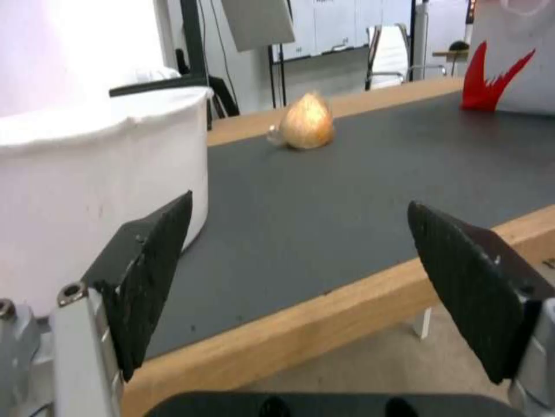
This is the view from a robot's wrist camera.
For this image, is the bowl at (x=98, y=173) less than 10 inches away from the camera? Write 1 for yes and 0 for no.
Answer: 1
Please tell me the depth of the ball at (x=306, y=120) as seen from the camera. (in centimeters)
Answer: 42.5 centimeters
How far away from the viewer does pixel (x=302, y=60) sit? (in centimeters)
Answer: 301.5 centimeters
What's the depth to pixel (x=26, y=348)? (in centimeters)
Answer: 7.0 centimeters
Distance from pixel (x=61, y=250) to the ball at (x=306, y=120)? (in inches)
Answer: 12.9 inches
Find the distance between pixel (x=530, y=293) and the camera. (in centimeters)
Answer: 7.1 centimeters
